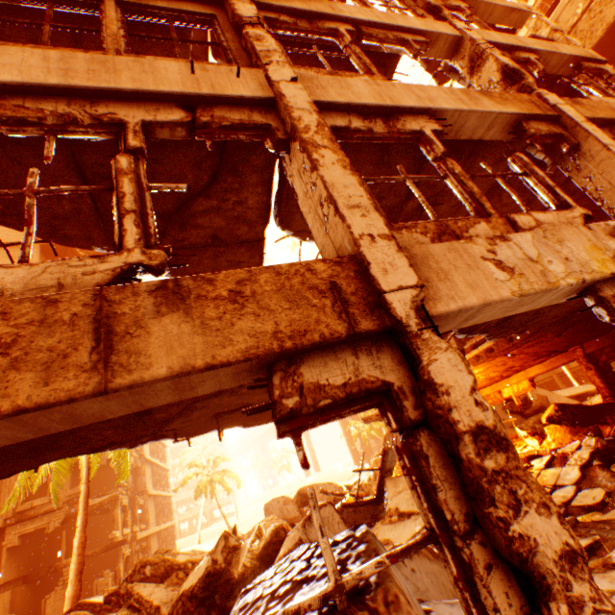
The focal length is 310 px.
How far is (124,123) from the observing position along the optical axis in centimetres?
290

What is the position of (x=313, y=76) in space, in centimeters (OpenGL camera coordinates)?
(8, 302, -402)

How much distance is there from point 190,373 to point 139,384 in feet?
0.85

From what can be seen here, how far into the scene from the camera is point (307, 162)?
3002 mm

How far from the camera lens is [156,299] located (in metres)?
1.91

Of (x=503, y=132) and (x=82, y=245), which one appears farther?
(x=503, y=132)

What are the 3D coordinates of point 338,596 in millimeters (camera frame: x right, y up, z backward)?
(152, -1409, -1500)

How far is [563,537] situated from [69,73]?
517 centimetres

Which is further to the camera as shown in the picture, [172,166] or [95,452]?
[172,166]

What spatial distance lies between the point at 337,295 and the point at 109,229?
412 centimetres

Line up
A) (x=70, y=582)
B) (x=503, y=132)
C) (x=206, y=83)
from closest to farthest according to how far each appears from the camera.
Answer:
(x=206, y=83) → (x=503, y=132) → (x=70, y=582)

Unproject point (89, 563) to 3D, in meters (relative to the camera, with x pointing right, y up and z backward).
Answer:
(-17.42, -20.49, -24.61)

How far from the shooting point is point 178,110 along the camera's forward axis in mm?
3170

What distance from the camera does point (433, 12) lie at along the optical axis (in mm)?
7328

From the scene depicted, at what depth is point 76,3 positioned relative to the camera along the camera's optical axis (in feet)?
13.5

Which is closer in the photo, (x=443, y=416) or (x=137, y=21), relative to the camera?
(x=443, y=416)

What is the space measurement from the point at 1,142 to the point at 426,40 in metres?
7.30

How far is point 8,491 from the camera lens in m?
18.2

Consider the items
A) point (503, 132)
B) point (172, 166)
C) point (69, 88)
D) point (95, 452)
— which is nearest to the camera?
point (69, 88)

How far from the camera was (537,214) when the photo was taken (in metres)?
3.57

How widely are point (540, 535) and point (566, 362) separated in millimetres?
11815

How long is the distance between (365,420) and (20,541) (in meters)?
20.8

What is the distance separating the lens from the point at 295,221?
541cm
